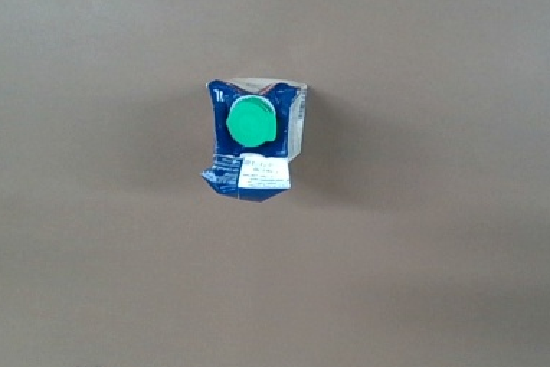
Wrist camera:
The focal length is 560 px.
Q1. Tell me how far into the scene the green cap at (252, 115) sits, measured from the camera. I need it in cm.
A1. 36.9

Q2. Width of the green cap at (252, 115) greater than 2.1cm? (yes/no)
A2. Yes

